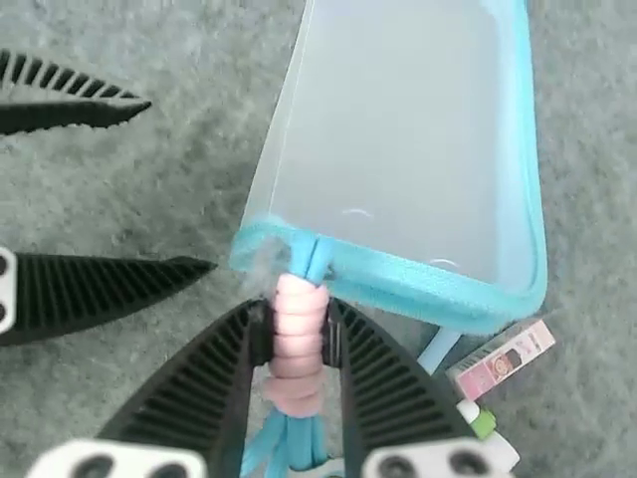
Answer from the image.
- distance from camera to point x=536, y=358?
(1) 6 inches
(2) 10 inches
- 2
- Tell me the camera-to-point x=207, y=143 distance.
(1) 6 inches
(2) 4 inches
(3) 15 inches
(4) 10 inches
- 4
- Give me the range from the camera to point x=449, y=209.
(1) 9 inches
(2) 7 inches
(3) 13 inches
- 1
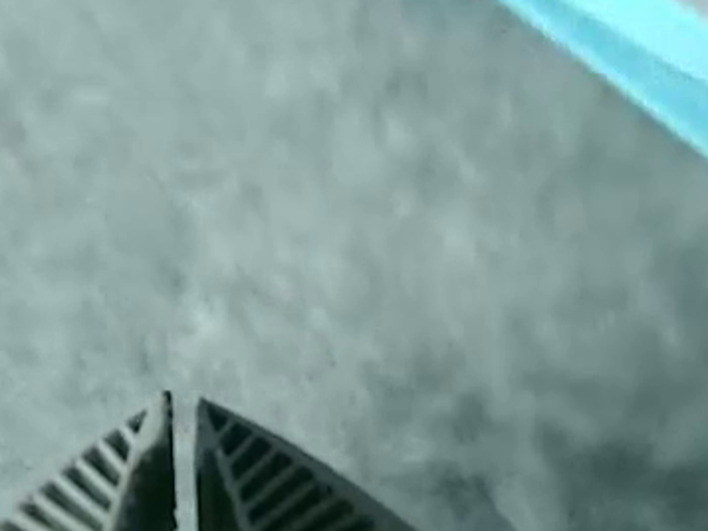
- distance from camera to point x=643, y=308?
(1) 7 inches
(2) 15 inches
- 1
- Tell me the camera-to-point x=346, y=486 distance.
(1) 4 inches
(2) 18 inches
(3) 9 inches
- 1
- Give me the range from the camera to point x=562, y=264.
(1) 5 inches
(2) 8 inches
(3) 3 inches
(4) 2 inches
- 2
